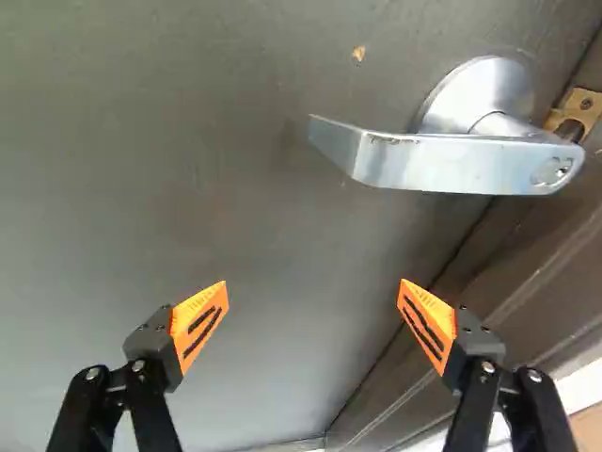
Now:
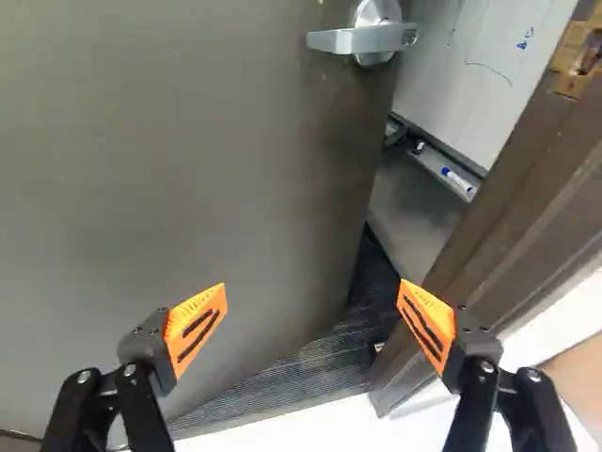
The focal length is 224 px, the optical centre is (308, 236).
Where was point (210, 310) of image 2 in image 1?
on the gripper
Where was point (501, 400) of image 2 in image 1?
on the gripper
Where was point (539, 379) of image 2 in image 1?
on the gripper
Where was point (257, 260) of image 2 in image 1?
hidden
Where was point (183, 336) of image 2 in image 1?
on the gripper
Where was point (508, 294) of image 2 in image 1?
hidden
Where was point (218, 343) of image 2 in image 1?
hidden
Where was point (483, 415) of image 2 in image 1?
on the gripper
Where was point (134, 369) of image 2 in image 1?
on the gripper
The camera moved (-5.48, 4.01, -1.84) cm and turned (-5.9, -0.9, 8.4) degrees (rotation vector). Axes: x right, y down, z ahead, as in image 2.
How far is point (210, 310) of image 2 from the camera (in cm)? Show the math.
Match in image 1: it moves with the camera, so can't triangulate
Depth ≈ 15.7 cm
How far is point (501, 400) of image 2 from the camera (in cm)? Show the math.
Match in image 1: it moves with the camera, so can't triangulate
Depth ≈ 10.1 cm
